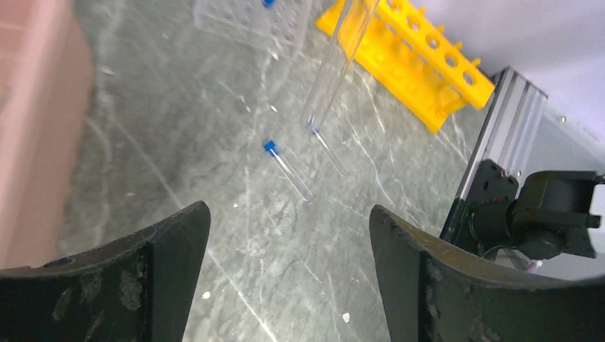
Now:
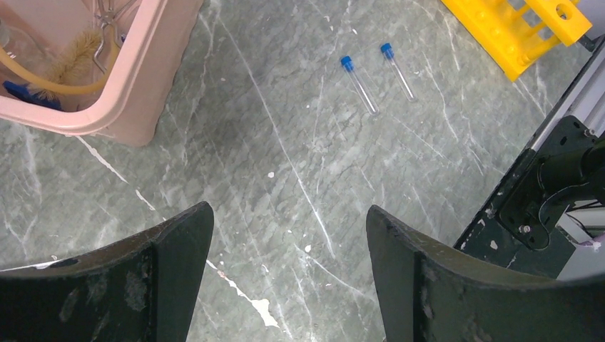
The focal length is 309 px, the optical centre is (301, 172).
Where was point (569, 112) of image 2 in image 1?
[486, 154]
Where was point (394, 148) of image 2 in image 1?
[334, 231]
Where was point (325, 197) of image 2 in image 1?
[271, 304]
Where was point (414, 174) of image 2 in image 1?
[358, 254]
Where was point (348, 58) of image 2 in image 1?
[271, 143]
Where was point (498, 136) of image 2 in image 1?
[430, 192]
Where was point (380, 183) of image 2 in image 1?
[326, 272]
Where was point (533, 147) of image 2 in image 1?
[461, 196]
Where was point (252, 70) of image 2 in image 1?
[164, 176]
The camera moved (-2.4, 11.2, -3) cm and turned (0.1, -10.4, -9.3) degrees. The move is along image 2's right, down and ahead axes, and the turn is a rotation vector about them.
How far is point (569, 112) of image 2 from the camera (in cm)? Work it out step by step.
In image 1: (486, 154)
Lens distortion: small
Without the rotation = (486, 154) rotated by (-0.1, 10.4, 9.3) degrees = (573, 191)
Parallax in y = 191 − 112 = 79 px
Pixels from centre = 191 − 172 = 19 px
Depth = (focal length × move down − pixels from centre × move ahead) ÷ parallax = (309 × 11.2 − 19 × (-3)) ÷ 79 = (3460.8 − (-57)) ÷ 79 = 3517.8 ÷ 79 = 44.5 cm
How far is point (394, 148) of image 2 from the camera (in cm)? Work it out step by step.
In image 1: (334, 231)
Lens distortion: small
Without the rotation = (334, 231) rotated by (-0.1, 10.4, 9.3) degrees = (382, 243)
Parallax in y = 243 − 148 = 95 px
Pixels from centre = 243 − 172 = 71 px
Depth = (focal length × move down − pixels from centre × move ahead) ÷ parallax = (309 × 11.2 − 71 × (-3)) ÷ 95 = (3460.8 − (-213)) ÷ 95 = 3673.8 ÷ 95 = 38.7 cm
